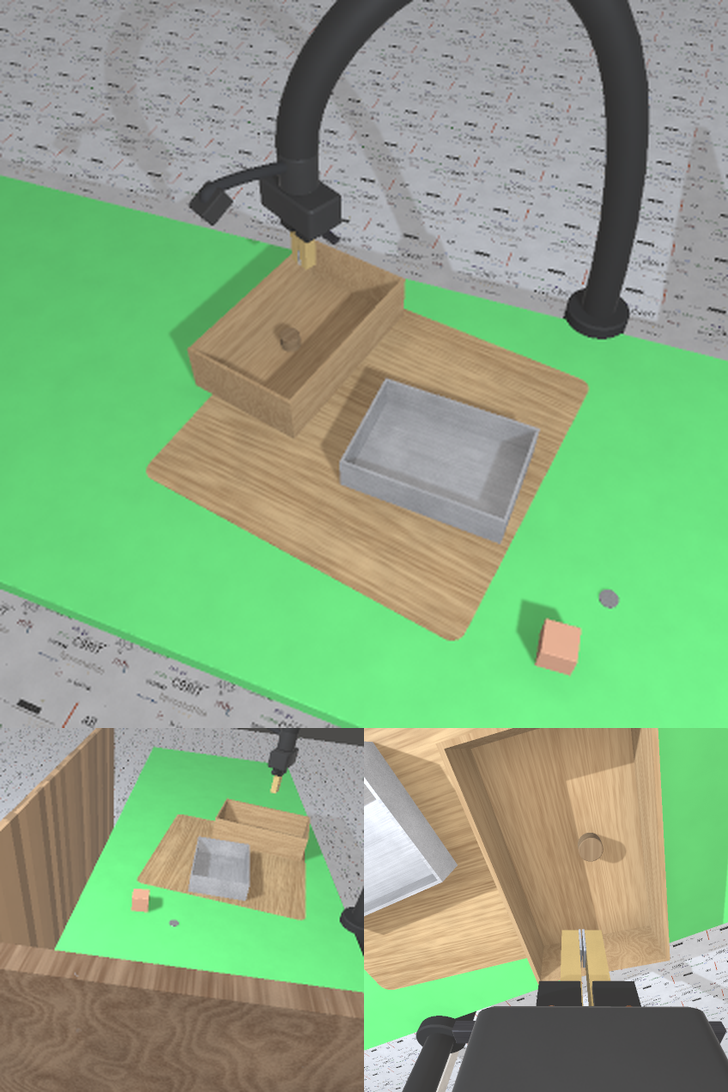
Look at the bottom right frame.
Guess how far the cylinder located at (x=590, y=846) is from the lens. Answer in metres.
0.287 metres.
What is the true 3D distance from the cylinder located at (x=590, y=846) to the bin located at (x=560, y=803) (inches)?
2.3 inches.
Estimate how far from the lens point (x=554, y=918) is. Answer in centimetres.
36.7 centimetres.
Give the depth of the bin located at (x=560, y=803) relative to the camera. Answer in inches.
11.3 inches.
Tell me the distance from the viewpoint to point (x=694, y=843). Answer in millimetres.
302 millimetres.
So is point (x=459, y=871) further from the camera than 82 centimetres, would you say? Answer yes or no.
No.
